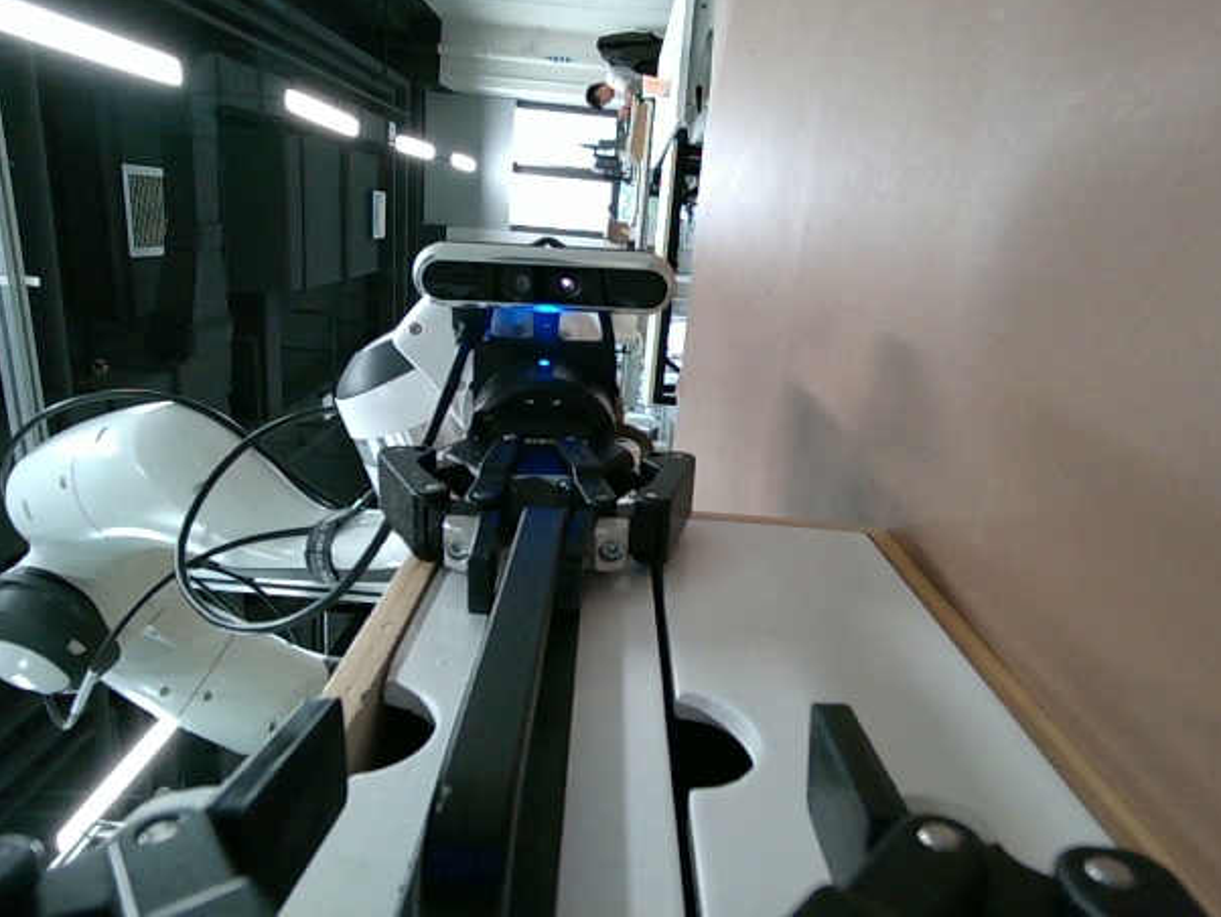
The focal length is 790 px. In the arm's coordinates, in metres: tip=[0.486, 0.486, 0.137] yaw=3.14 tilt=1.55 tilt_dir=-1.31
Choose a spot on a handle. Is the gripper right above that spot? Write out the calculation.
Handle: pixel (516, 696)
Spot straight below the gripper: (1210, 754)
Error right in the picture: about 0.007 m (measured parallel to the ground, though from here the point appears left of the landing spot)
Error up in the picture: about -0.002 m
Picture right, in the arm's axes = (cos(yaw), sin(yaw)) = (cos(3.14), sin(3.14)) = (-1.000, 0.002)
Picture up, in the arm's axes = (-sin(yaw), cos(yaw)) = (-0.002, -1.000)
Move = error right * picture right + error up * picture up = 0.007 * (-1.000, 0.002) + (-0.002) * (-0.002, -1.000) = (-0.007, 0.002) m
Target = tip + move = (0.486, 0.486) + (-0.007, 0.002) = (0.479, 0.488) m
Length of the move = sqrt((-0.007)^2 + 0.002^2) = 0.007 m
Lined up (within 0.02 m)? 0.007 < 0.02, so yes
